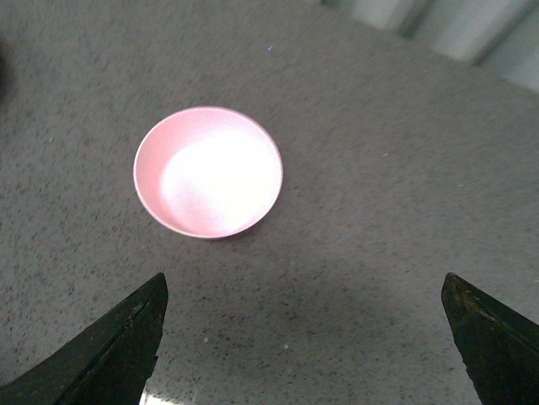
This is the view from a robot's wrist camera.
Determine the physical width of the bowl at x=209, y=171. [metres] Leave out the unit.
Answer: 0.121
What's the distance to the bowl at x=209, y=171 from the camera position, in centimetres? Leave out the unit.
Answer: 32.5
